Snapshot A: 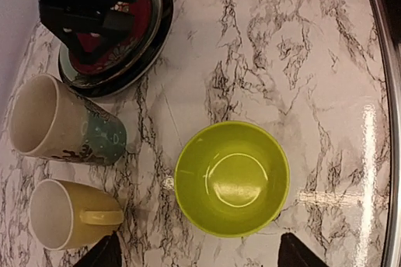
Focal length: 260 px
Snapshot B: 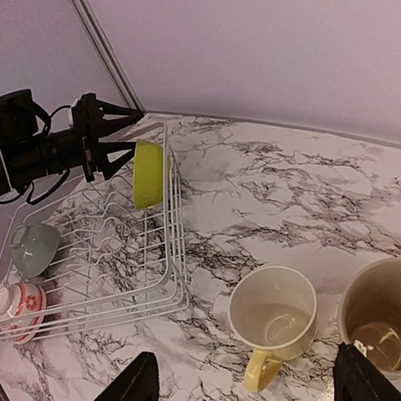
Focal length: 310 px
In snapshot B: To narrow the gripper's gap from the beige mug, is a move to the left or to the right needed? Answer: right
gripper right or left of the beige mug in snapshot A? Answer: right
